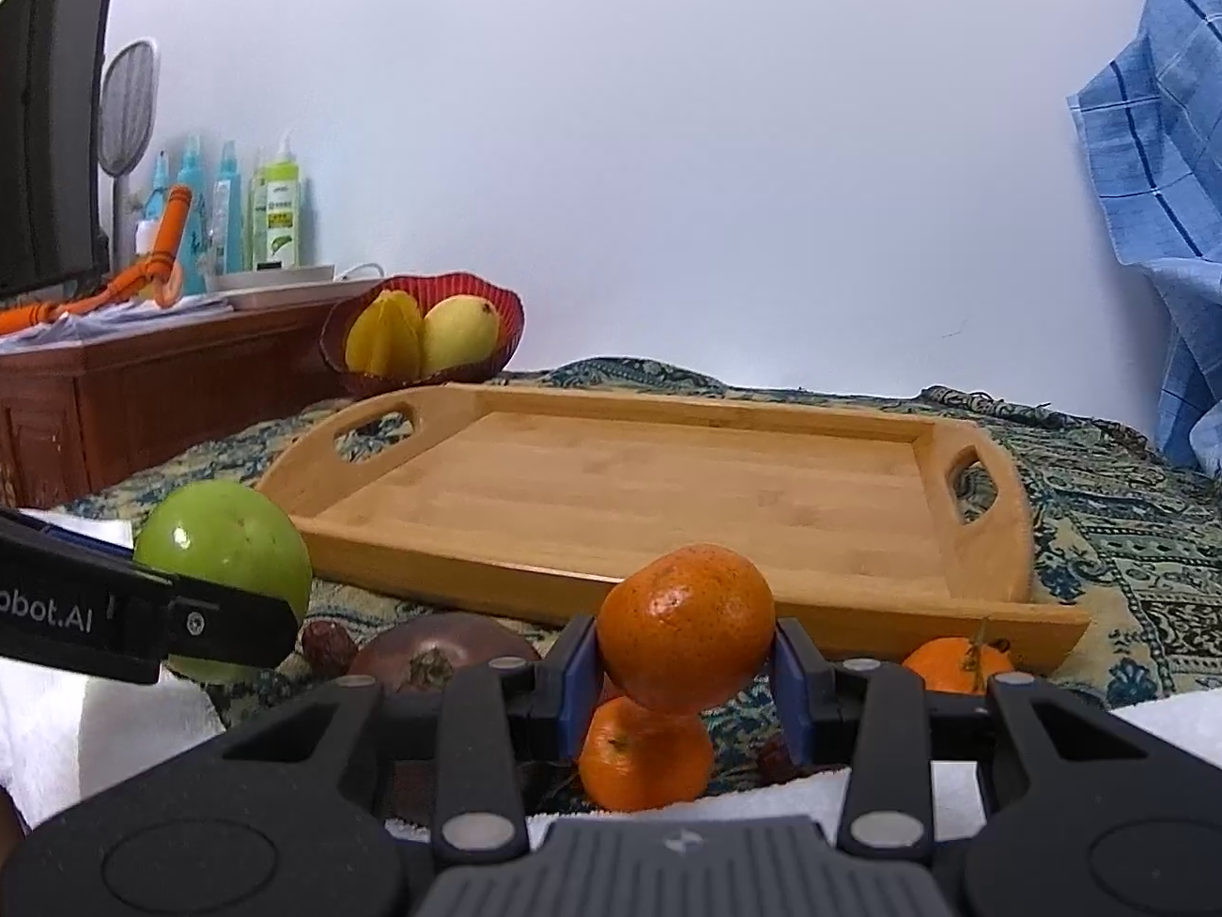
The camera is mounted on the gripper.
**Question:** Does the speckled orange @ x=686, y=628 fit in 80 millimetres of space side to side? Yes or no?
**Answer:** Yes.

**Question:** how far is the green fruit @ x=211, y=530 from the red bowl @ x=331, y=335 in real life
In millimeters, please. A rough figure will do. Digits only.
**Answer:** 587

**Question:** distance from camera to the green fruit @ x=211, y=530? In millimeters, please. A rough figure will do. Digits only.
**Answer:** 154

